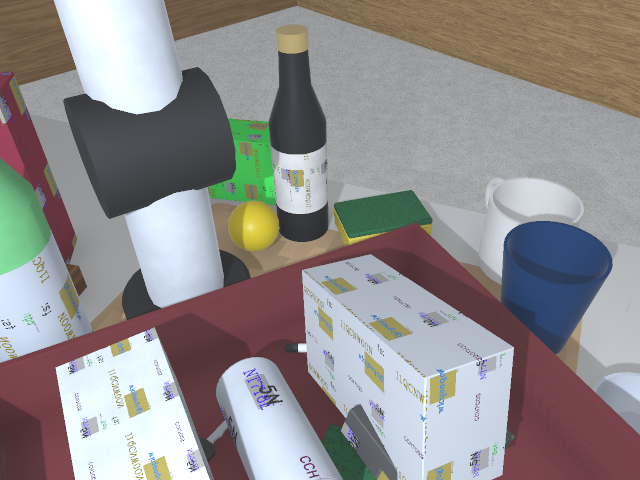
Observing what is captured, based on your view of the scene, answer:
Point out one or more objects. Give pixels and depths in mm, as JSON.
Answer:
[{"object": "ball", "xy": [253, 226], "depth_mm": 596}, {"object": "sponge", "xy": [379, 215], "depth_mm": 633}]

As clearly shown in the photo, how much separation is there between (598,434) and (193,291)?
34.0 centimetres

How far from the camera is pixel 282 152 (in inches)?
22.69

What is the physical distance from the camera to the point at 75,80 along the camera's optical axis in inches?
120.70

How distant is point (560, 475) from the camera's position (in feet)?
1.369

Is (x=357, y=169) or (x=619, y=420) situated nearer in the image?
(x=619, y=420)

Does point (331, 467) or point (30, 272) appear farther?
point (30, 272)

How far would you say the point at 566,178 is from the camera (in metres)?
2.178

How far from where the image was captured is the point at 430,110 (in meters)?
2.663

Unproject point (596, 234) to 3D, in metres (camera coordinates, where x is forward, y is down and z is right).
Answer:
(1.906, -0.019, 0.939)

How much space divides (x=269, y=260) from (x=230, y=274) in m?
0.076

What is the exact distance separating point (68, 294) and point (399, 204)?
0.365m

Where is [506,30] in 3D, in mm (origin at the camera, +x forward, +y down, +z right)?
(2854, -1065, 948)

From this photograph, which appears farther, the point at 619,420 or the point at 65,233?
the point at 65,233

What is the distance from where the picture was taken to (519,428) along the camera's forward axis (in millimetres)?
449

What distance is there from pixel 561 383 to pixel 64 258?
0.506m

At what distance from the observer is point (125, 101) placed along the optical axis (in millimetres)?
395

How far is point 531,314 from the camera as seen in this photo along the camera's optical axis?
47.0cm
